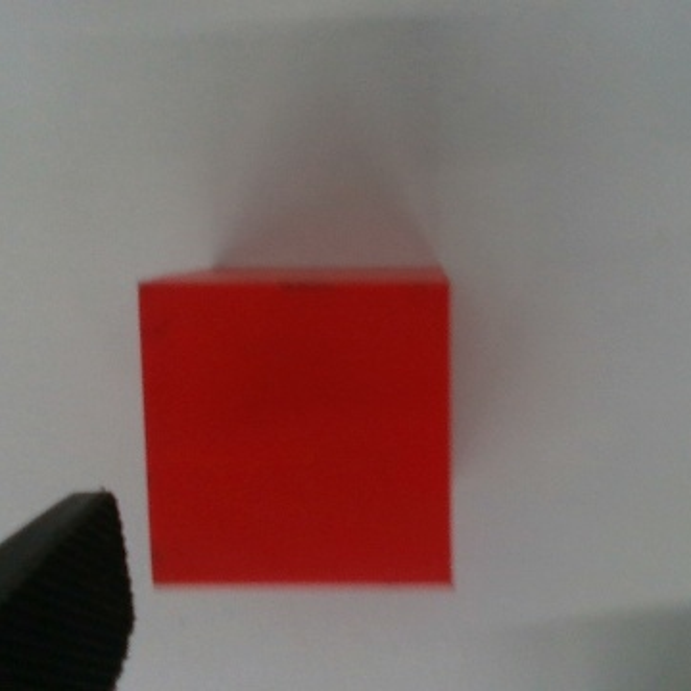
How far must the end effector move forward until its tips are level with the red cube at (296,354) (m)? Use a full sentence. For the fingertips to be even with the red cube at (296,354), the arm must advance 0.022 m.
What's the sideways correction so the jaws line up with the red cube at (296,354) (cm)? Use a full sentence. Taken left-right from the claw, the red cube at (296,354) is located 2.1 cm left.
